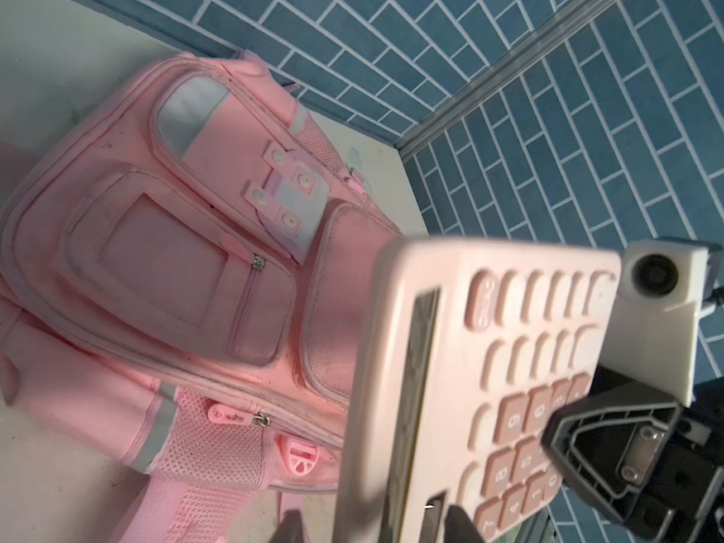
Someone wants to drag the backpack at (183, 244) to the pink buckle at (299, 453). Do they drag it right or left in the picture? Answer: Right
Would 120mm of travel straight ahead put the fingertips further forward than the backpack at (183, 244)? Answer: No
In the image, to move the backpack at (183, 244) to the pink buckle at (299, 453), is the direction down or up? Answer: Down
